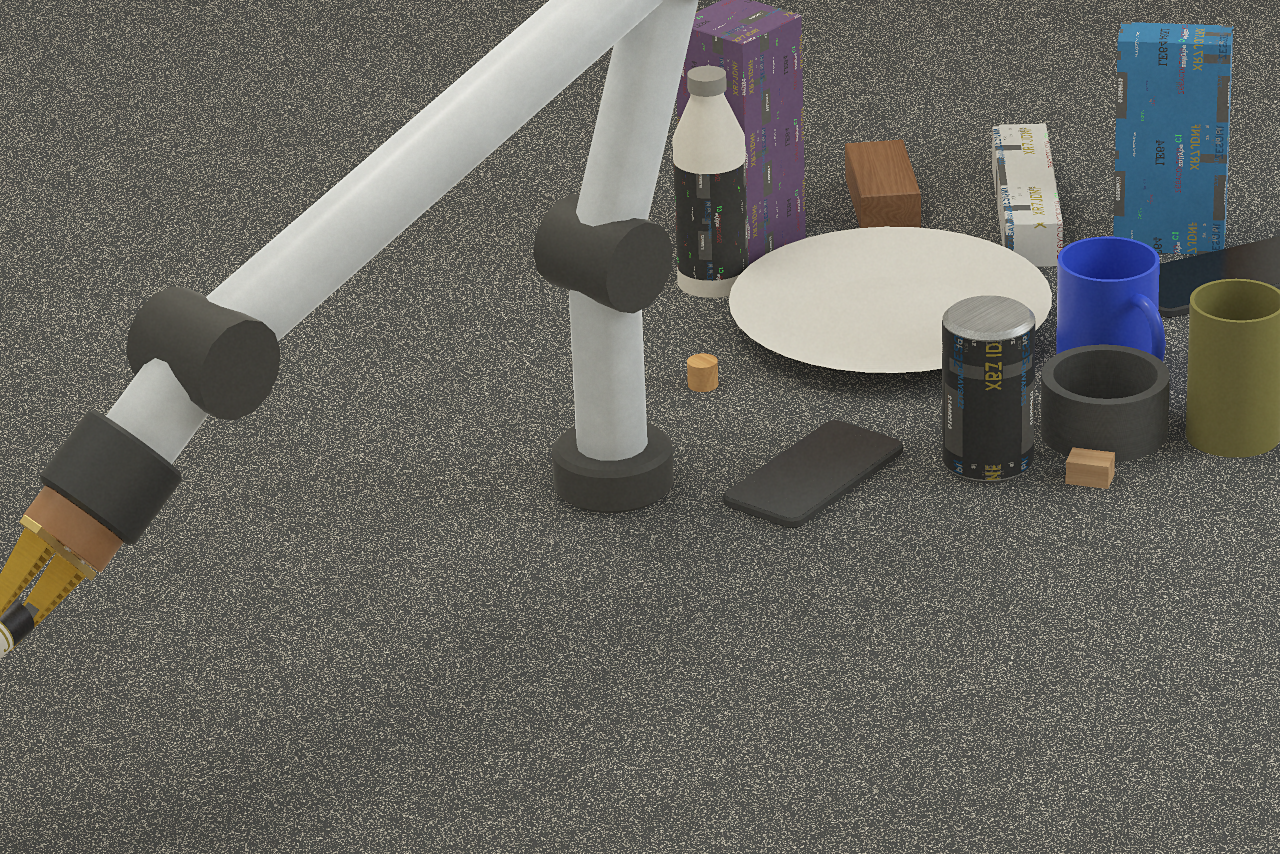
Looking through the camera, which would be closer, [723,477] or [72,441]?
[72,441]

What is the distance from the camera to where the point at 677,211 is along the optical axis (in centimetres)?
313.2

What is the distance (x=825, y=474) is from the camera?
113.28 inches

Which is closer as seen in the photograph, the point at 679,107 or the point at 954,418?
the point at 954,418

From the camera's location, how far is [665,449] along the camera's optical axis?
2.864 m

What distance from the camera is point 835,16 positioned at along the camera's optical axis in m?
3.635

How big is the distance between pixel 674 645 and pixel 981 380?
0.313 metres

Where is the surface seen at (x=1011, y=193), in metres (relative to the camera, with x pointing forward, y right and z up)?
(3.204, 0.298, 0.187)

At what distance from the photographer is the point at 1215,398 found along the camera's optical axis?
287.5 centimetres

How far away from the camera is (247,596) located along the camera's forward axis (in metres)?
2.774

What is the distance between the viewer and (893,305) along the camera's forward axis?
311.6 centimetres

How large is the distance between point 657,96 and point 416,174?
23.3 centimetres

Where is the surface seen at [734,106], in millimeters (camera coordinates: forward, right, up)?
(3125, 74, 251)

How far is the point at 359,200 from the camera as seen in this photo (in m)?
2.573

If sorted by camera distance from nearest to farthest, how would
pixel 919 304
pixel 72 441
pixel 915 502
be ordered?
1. pixel 72 441
2. pixel 915 502
3. pixel 919 304

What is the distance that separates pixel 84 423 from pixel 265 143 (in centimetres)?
97.1

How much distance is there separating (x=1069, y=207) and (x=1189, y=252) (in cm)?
12.8
